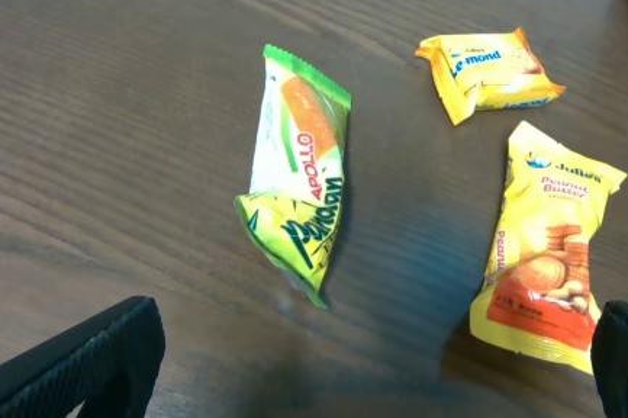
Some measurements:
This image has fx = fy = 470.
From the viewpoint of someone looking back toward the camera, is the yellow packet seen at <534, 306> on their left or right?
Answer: left
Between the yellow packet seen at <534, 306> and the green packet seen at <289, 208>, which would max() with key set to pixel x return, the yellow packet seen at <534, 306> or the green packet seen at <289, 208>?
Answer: the yellow packet
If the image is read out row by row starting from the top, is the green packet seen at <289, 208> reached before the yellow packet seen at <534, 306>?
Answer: yes
